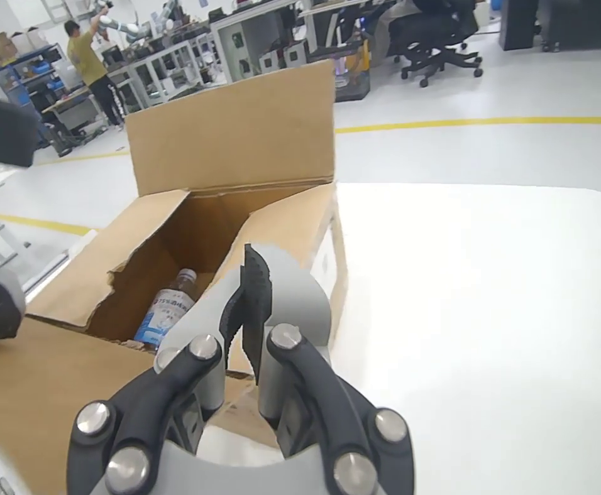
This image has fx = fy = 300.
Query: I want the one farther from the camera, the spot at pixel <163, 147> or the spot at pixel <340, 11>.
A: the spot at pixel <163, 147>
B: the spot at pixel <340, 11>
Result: B
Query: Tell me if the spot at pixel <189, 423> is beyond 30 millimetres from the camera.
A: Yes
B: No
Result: A
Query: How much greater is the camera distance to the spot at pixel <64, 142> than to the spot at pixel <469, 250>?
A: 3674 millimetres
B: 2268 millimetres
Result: A
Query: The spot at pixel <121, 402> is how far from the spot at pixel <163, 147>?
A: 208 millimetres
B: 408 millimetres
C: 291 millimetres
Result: B
